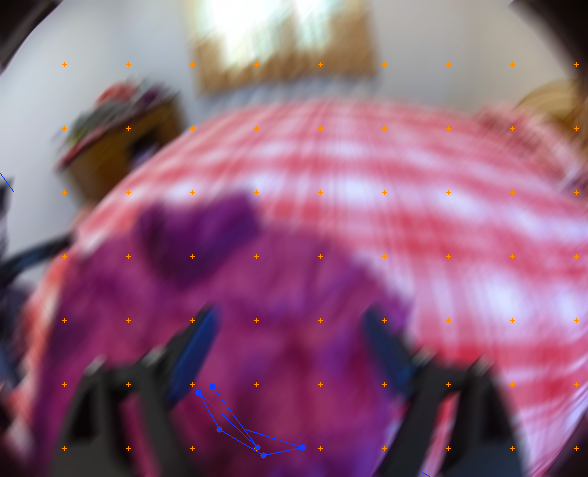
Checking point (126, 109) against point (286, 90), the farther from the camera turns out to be point (286, 90).
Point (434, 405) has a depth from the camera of 4 cm.
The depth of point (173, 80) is 154 cm.
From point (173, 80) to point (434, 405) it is 256 cm.
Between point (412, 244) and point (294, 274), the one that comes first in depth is point (294, 274).
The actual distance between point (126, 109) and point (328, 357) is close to 203 cm.
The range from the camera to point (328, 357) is 13 cm.
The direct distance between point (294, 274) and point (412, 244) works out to 14 cm.
